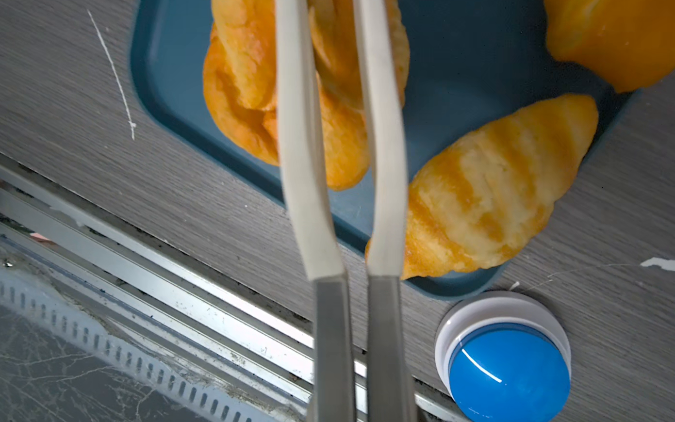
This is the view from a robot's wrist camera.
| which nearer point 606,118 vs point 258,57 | point 258,57 |
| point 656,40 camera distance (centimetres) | 12.8 |
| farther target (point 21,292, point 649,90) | point 21,292 |
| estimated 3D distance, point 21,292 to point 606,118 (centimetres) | 46.8 |
